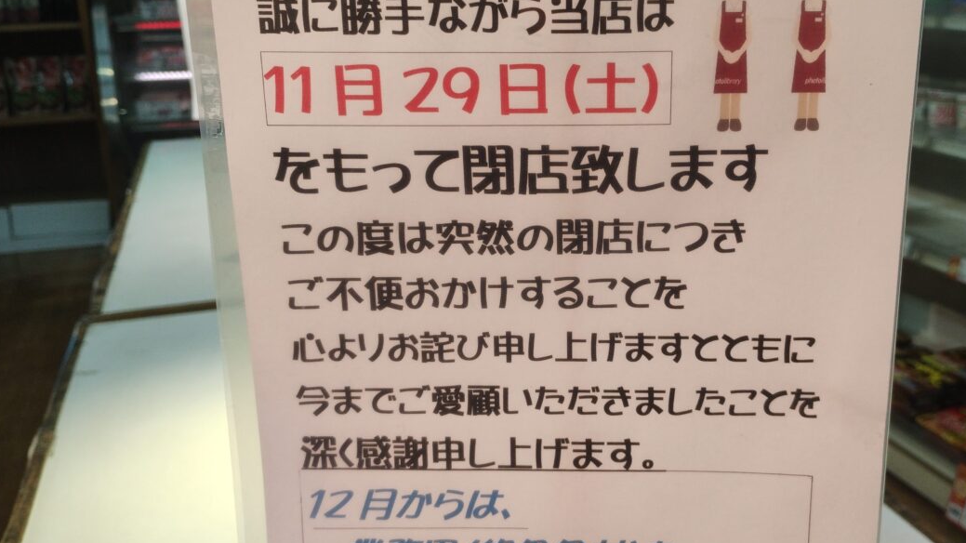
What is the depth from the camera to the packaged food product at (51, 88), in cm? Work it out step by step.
Edges: (47, 56), (51, 112)
Physical size across the view ≈ 25.2 cm
Size in pixels = √((51 − 47)² + (112 − 56)²) = 56 px
Focal length ≈ 960 px
Distance = focal length × physical size / size in pixels = 960 × 25.2 / 56 = 432.0 cm
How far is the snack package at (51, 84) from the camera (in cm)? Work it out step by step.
Edges: (47, 56), (51, 112)
Physical size across the view ≈ 25.1 cm
Size in pixels = √((51 − 47)² + (112 − 56)²) = 56 px
Distance = focal length × physical size / size in pixels = 960 × 25.1 / 56 = 430.3 cm
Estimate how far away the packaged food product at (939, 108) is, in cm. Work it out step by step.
Edges: (941, 90), (941, 132)
Physical size across the view ≈ 10.2 cm
Size in pixels = 132 − 90 = 42 px
Distance = focal length × physical size / size in pixels = 960 × 10.2 / 42 = 233.1 cm
